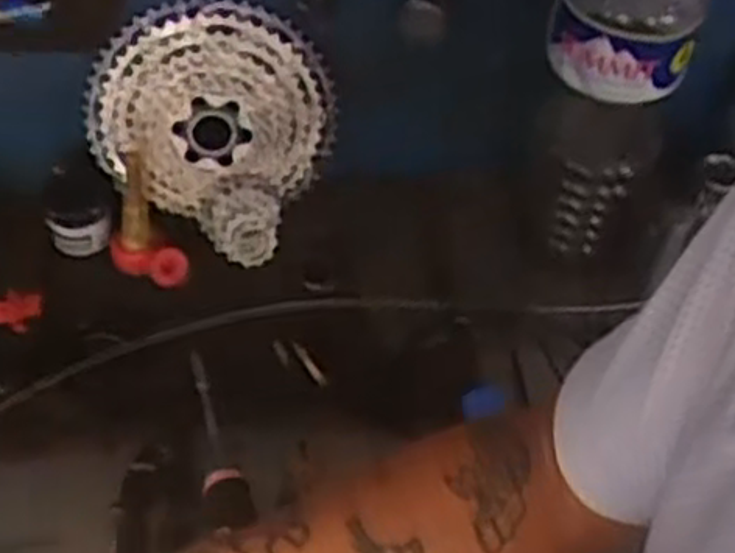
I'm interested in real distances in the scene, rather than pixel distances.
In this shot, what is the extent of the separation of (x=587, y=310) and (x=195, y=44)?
36.9cm

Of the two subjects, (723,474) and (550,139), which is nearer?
(723,474)

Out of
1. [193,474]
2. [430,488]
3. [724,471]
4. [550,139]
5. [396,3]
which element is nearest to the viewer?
[724,471]

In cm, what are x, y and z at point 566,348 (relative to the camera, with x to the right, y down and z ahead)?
(15.9, 5.7, 90.5)

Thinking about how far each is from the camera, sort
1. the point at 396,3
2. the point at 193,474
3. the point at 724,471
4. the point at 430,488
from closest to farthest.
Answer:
the point at 724,471, the point at 430,488, the point at 193,474, the point at 396,3

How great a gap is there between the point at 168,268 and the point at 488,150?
286mm

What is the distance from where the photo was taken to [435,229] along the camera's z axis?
3.050 feet

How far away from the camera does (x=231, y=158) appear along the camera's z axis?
89.8 cm

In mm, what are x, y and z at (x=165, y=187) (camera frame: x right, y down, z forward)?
(-166, -73, 915)

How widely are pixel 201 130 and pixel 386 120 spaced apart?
15.3 centimetres

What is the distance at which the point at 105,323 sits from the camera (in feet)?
2.890

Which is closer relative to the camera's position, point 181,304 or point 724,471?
point 724,471

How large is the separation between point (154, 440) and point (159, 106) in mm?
260

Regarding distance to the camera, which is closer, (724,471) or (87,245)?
(724,471)

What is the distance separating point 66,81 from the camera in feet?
2.851

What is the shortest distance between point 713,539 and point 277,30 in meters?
0.621

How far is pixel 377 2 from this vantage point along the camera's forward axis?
2.789 feet

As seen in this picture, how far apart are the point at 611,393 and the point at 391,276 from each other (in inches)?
19.09

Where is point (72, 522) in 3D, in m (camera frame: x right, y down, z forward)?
(-0.205, 0.171, 0.765)

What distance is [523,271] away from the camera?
900 mm

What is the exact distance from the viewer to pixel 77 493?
778mm

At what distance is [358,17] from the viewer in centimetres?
85.9

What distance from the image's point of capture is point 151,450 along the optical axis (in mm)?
781
